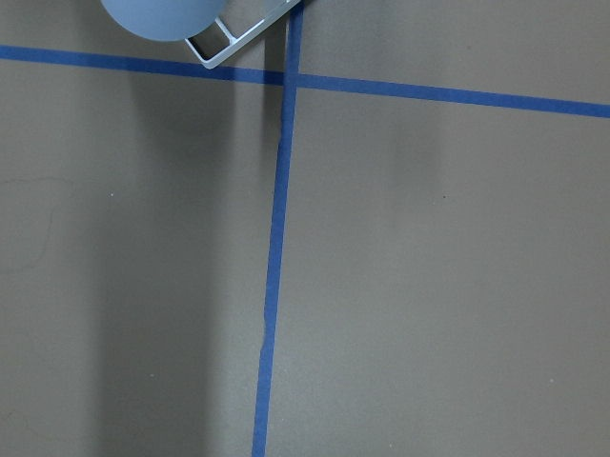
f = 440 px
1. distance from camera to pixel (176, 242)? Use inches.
13.1
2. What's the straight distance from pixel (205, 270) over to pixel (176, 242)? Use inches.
1.2
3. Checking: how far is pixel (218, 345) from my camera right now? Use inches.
13.3
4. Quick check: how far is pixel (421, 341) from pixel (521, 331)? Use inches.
3.2
